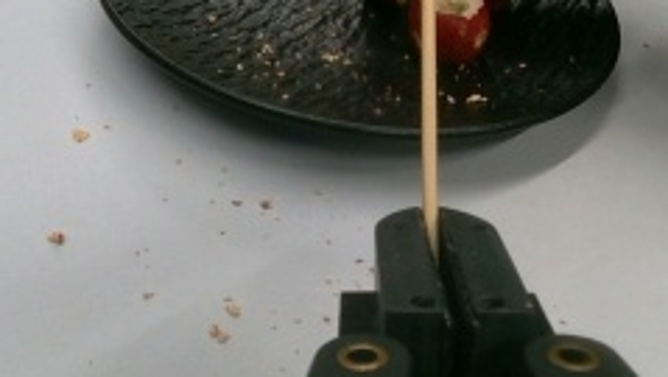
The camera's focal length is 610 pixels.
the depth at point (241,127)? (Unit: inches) 8.3 in
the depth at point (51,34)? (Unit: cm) 23.6 cm
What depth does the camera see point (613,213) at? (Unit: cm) 19.9 cm
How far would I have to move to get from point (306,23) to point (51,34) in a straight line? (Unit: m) 0.095 m
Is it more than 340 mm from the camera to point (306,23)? No
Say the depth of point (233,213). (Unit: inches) 7.2 in
